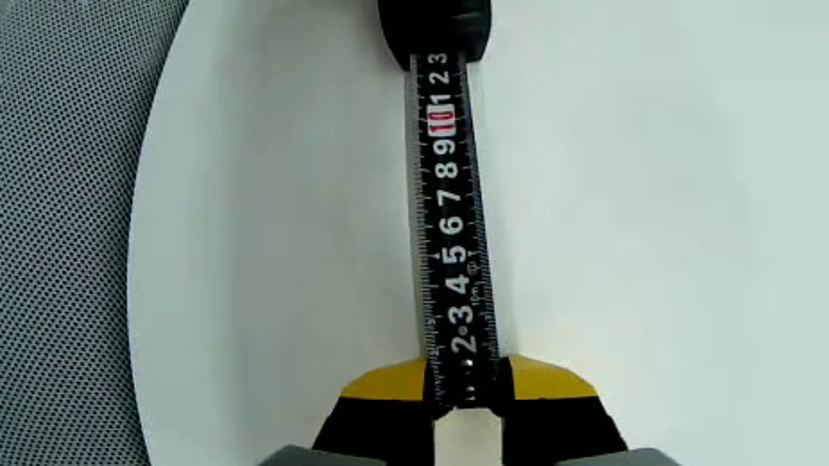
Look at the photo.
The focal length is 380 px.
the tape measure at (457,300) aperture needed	0.022 metres
